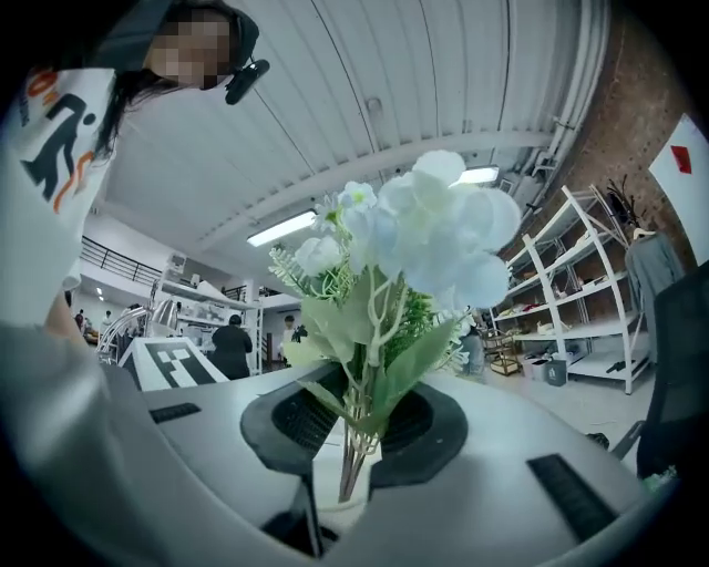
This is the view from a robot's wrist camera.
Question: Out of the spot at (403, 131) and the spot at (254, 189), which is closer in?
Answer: spot at (403, 131)

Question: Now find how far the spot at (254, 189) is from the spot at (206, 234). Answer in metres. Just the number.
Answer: 1.46

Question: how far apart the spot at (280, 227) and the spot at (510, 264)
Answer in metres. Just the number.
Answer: 3.50

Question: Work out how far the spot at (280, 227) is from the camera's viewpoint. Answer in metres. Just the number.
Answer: 2.01

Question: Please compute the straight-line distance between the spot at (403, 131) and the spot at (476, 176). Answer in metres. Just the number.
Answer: 0.91

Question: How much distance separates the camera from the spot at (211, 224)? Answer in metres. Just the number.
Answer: 2.12

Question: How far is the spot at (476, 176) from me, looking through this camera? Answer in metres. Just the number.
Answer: 1.42

